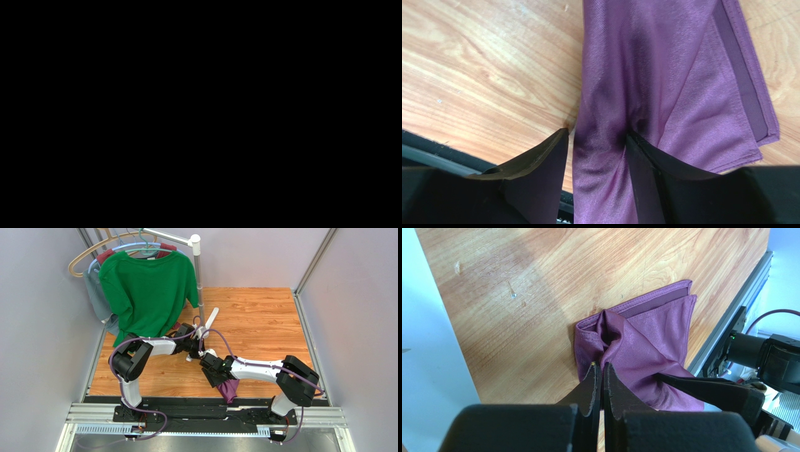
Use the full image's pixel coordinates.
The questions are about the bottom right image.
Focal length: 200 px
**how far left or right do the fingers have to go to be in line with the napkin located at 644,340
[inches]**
right: 1.6

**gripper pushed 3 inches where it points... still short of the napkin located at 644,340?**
No.

